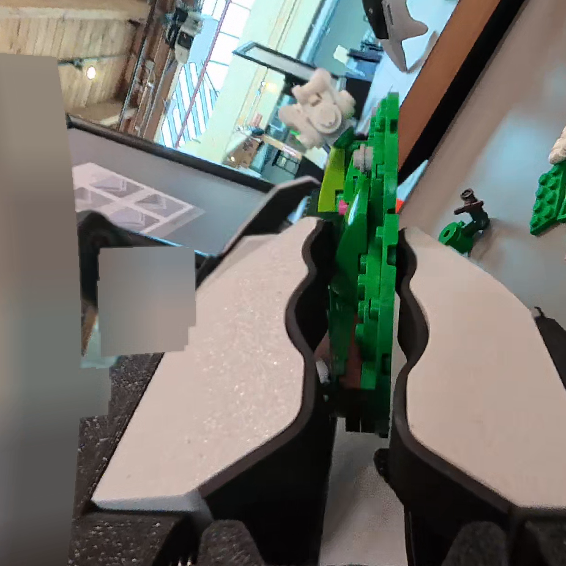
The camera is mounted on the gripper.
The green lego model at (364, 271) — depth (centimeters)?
11.7 cm
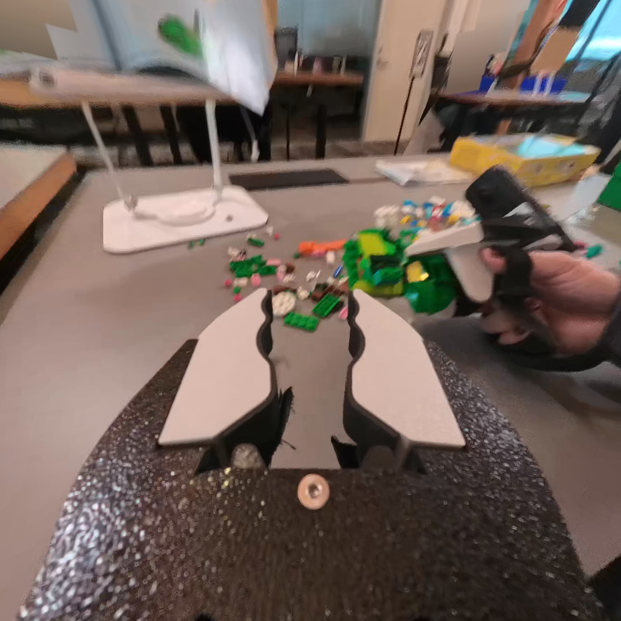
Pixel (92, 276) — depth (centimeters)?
29.7 cm
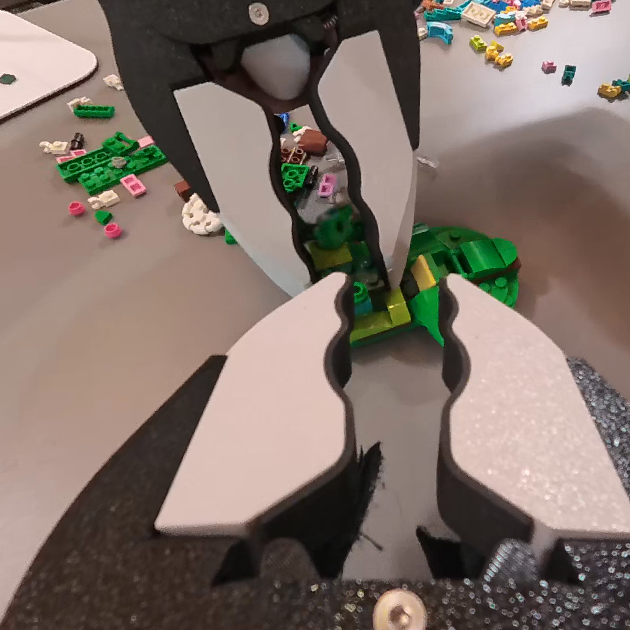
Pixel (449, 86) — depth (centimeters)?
30.4 cm
